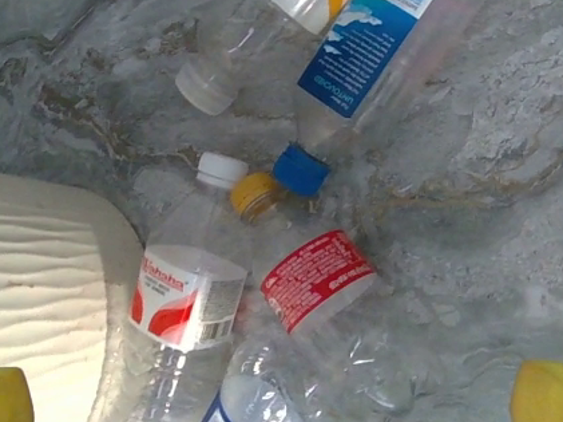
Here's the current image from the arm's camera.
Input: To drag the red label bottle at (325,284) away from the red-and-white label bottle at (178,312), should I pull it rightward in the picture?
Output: yes
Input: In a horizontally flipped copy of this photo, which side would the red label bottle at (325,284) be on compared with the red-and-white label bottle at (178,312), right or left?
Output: left
